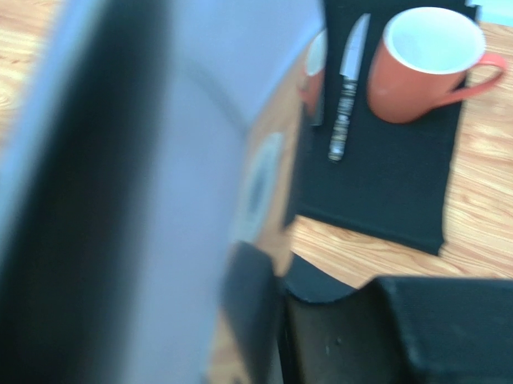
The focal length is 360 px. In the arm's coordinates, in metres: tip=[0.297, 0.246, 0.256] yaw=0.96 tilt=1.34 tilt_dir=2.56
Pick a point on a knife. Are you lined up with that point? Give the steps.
Knife: pixel (357, 35)
Where the gripper would land if it went straight down: (233, 302)
Offset right in the picture ≈ 0.178 m
Offset up in the picture ≈ 0.331 m
Picture right, in the arm's axes = (cos(yaw), sin(yaw)) = (cos(0.96), sin(0.96)) = (0.574, 0.819)
Picture up, in the arm's axes = (-sin(yaw), cos(yaw)) = (-0.819, 0.574)
Move = offset right * picture right + offset up * picture up = 0.178 * (0.574, 0.819) + 0.331 * (-0.819, 0.574) = (-0.169, 0.336) m
Target = tip + move = (0.297, 0.246) + (-0.169, 0.336) = (0.128, 0.582) m
Distance to move = sqrt((-0.169)^2 + 0.336^2) = 0.376 m
Lined up (within 0.02 m)? 0.376 >= 0.02, so no
